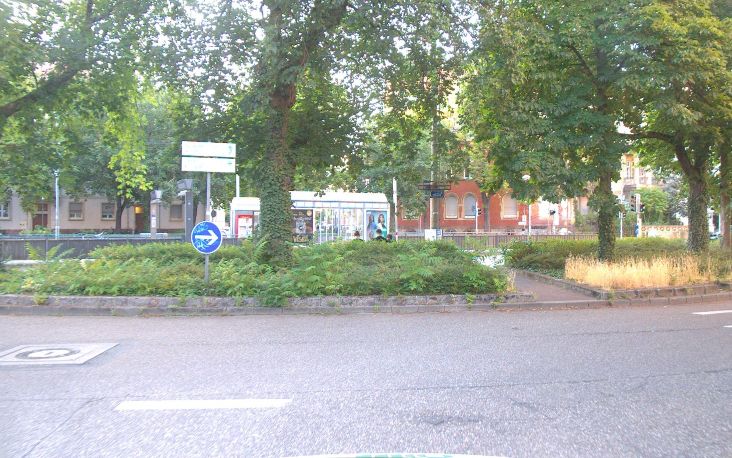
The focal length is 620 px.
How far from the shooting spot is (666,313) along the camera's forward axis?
35.8 feet

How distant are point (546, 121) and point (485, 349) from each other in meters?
8.20

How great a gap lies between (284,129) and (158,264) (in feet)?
12.6

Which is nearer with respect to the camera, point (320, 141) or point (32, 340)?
point (32, 340)

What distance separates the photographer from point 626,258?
1697 centimetres

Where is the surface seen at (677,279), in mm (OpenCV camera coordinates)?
(6927, 1164, 13967)

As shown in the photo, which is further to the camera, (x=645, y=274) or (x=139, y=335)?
(x=645, y=274)

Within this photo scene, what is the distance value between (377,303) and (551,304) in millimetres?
3476

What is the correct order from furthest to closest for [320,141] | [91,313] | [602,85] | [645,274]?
[602,85] → [320,141] → [645,274] → [91,313]

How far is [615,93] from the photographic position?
16142mm

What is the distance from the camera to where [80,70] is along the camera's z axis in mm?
14565

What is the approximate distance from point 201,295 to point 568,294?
24.7ft

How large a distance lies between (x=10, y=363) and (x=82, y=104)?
11.6 metres

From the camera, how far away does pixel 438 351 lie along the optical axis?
7507 mm

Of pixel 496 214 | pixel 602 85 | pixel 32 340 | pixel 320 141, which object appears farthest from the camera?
pixel 496 214

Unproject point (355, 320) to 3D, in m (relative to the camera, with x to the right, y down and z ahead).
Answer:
(-0.29, 1.52, 10.34)

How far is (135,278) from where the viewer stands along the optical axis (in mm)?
11924

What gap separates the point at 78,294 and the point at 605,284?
35.3 feet

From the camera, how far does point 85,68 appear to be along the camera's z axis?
515 inches

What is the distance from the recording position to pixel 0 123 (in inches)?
542

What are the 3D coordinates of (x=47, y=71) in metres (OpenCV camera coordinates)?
(-8.51, -3.83, 16.11)

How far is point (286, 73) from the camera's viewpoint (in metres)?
11.0

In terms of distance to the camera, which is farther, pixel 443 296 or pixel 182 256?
pixel 182 256
